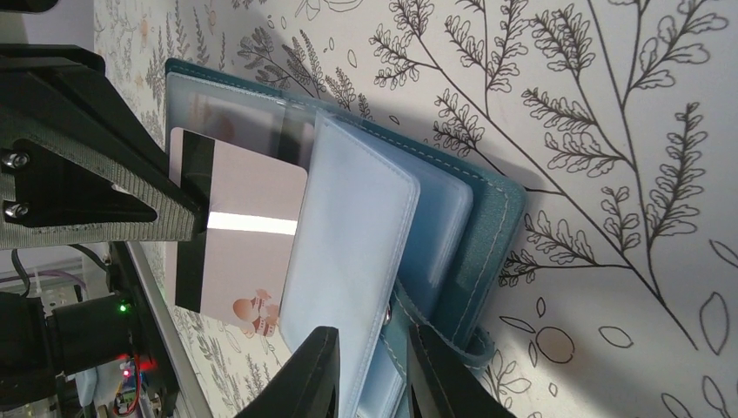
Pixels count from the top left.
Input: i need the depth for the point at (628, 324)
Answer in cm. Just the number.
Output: 7.9
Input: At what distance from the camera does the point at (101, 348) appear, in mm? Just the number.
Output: 339
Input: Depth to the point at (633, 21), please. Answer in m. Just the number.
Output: 0.073
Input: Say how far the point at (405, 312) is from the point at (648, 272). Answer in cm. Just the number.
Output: 5.5
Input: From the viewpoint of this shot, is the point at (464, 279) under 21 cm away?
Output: yep
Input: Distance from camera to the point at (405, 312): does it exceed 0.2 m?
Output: nope
